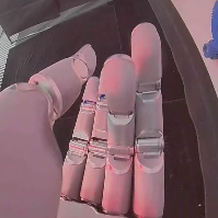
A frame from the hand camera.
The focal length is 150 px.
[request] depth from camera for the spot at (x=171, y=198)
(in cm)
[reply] 63.7 centimetres
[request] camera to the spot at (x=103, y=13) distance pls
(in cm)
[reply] 110.0 centimetres
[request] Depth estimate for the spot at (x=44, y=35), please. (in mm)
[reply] 1173 millimetres
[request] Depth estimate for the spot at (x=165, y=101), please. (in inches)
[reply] 31.7 inches
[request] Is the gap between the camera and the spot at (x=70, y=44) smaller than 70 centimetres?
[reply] no
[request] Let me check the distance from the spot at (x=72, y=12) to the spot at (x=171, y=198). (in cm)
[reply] 129.7 centimetres
